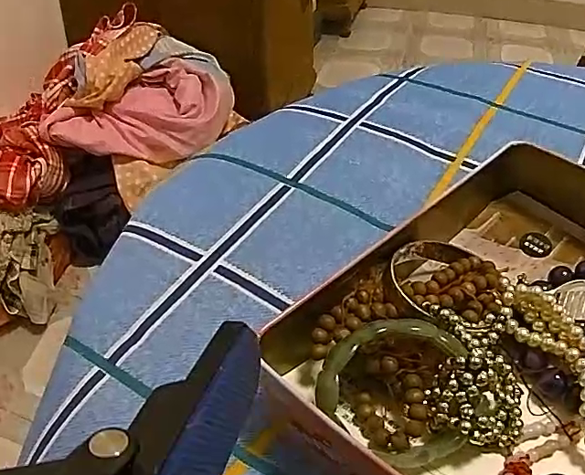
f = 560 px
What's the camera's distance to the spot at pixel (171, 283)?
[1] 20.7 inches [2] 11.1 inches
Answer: 2
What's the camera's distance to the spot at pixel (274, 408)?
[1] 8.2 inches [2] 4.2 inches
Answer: 1
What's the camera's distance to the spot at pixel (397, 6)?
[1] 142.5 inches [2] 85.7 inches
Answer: 2
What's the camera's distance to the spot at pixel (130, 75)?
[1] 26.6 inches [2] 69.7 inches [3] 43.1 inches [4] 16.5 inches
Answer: 3
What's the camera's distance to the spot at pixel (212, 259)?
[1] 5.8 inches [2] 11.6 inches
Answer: 2
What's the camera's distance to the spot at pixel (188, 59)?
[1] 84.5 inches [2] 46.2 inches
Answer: 2
